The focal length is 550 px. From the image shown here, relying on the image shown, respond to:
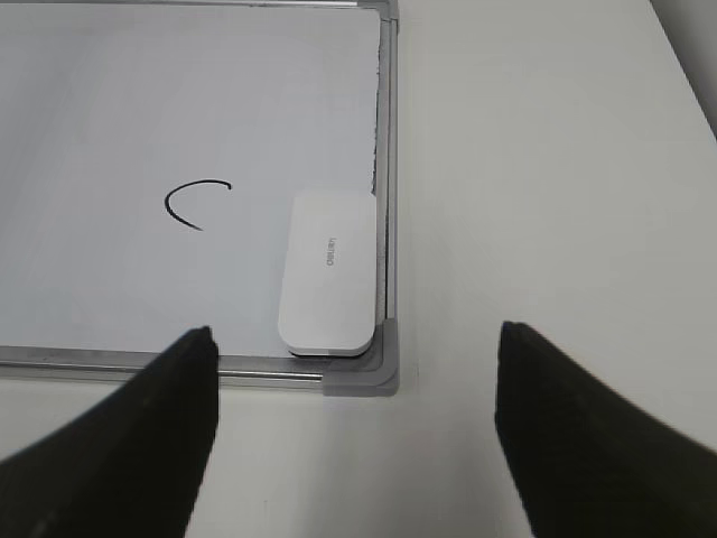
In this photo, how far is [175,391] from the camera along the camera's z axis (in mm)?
92

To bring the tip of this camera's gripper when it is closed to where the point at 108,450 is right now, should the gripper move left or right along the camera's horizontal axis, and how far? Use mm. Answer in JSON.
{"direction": "left", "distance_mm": 32}

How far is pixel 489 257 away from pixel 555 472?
326 millimetres

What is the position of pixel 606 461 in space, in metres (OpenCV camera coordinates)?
(0.034, 0.029, 0.076)

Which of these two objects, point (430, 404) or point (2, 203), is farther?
point (2, 203)

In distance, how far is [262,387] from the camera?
350 mm

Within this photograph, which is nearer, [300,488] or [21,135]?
[300,488]

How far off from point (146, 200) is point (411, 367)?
25.1 centimetres

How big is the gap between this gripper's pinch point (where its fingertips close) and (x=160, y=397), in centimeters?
4.5

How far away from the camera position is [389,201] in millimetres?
443

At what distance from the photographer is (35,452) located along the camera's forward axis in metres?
0.07

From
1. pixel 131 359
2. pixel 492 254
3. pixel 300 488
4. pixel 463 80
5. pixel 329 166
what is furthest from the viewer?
pixel 463 80

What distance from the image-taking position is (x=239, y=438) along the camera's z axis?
330 millimetres

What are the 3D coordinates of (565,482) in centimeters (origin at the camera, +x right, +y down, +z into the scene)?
(3.3, 3.8, 9.0)

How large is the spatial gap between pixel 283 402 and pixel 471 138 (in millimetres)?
285

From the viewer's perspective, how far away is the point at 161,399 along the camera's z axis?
0.09 metres

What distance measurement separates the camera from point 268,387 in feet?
1.15

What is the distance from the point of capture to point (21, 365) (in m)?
0.35

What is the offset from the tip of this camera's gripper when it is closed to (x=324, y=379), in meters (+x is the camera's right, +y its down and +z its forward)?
(-0.022, 0.056, 0.222)

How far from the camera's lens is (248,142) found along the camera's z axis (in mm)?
485

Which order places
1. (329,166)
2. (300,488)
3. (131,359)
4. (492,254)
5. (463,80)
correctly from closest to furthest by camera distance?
(300,488)
(131,359)
(492,254)
(329,166)
(463,80)

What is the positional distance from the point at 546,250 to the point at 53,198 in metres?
0.39

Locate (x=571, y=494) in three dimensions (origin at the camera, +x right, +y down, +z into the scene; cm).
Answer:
(3.3, 3.9, 8.8)

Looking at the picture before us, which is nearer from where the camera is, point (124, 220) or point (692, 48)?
point (124, 220)

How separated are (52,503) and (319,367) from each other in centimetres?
29.4

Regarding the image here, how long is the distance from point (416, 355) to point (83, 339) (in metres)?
0.22

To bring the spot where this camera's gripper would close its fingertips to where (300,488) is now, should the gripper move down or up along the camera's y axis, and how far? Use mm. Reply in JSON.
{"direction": "down", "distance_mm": 111}
